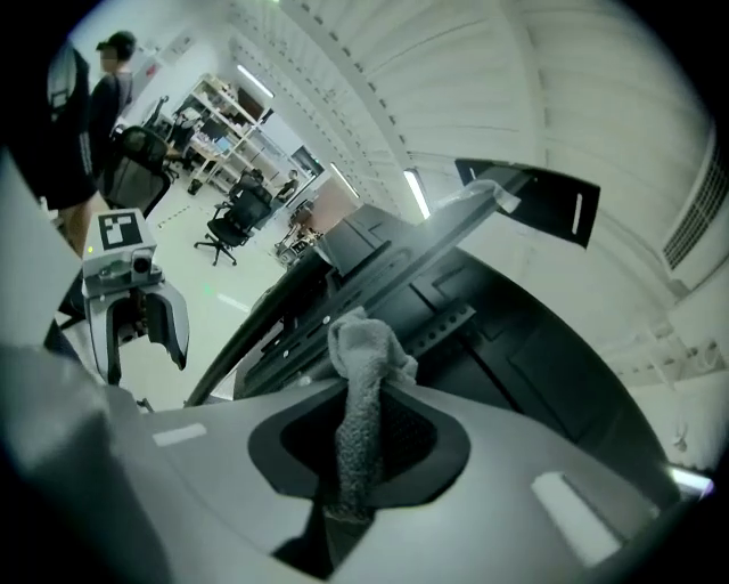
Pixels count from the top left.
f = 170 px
Looking at point (516,218) and the grey terry cloth at pixel (366,354), what sits nearer the lens is the grey terry cloth at pixel (366,354).
The distance from the grey terry cloth at pixel (366,354) to point (437,293) is 20.4 centimeters.
Between point (318,397) and point (306,366), the one lying at greater depth is point (306,366).
Straight-line distance, point (393,285) to point (318,397): 14.2 centimeters.
The depth of point (437,293) is 26.6 centimeters.
The distance between the lens and point (317,346) is 21.1 centimeters.
